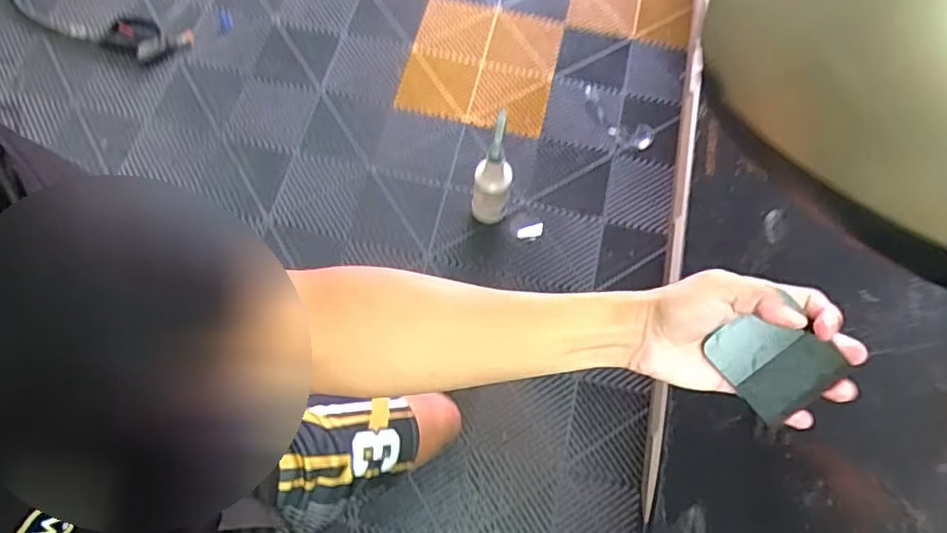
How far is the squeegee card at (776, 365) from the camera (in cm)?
38.6
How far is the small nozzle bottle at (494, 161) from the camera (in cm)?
138.9
